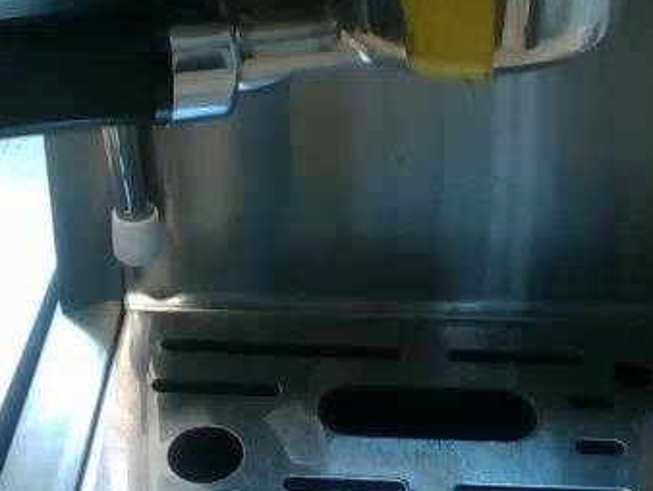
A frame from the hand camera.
How far away does the surface at (242, 271) sit from the point where this was shot?
337 millimetres
Work out whether the surface at (509, 314) or the surface at (252, 64) is the more distant one.
the surface at (509, 314)
dist the surface at (462, 134) to the surface at (509, 314)?
60 millimetres
What's the straight distance from the surface at (252, 64) over to the surface at (242, 271)?
127 millimetres
Quick one: depth of the surface at (433, 219)?
324 millimetres
What is the distance between the surface at (433, 219) and the surface at (111, 281), measured point to point?
96 millimetres
Give me the depth of the surface at (111, 281).
343 millimetres
Looking at this photo, what's the depth of the surface at (462, 134)?
308 millimetres
